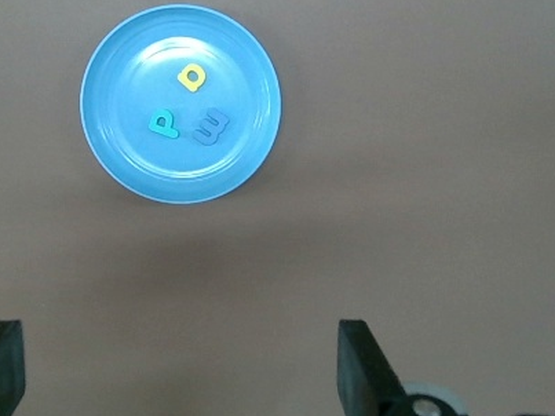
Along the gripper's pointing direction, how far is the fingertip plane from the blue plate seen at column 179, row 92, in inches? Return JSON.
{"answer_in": 15.2}

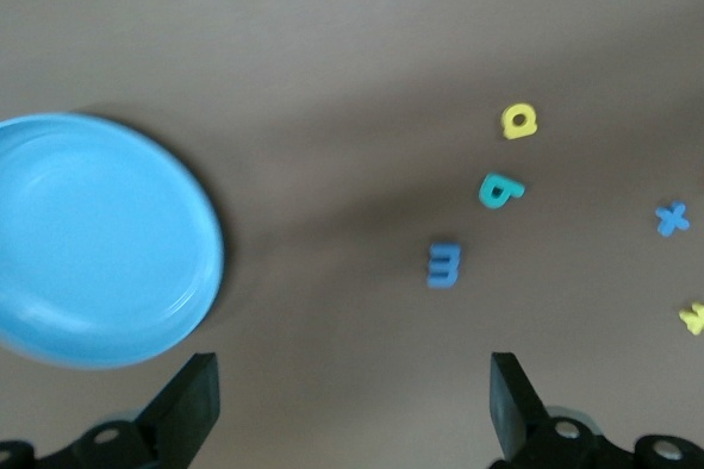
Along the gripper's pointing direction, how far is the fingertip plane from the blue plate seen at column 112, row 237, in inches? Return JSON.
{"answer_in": 7.2}

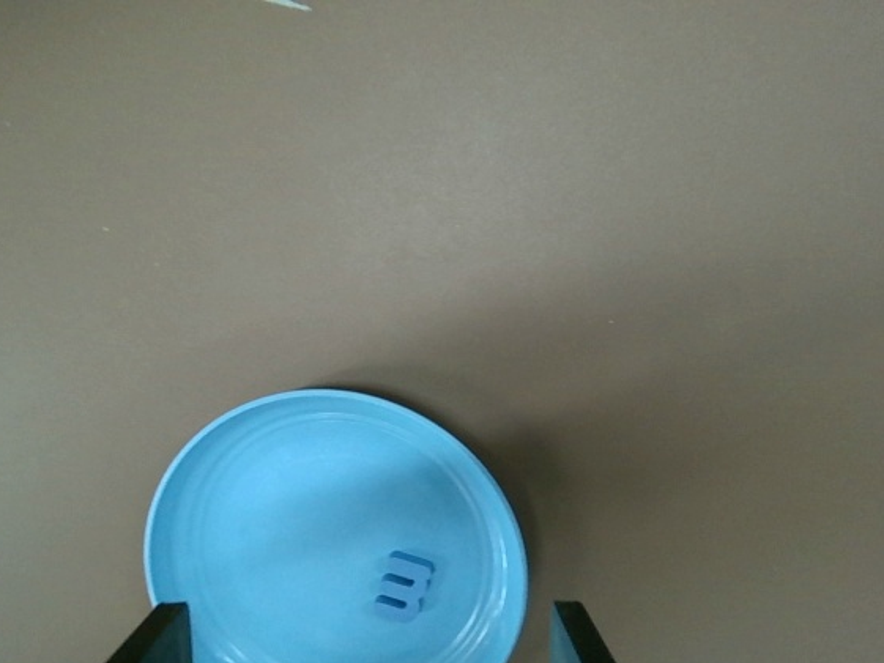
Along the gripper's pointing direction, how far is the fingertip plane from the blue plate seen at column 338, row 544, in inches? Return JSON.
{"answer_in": 6.2}

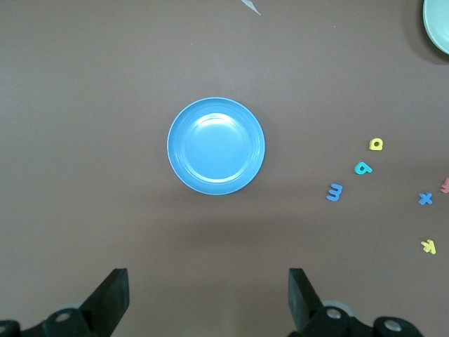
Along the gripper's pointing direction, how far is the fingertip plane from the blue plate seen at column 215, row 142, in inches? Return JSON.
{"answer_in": 16.2}

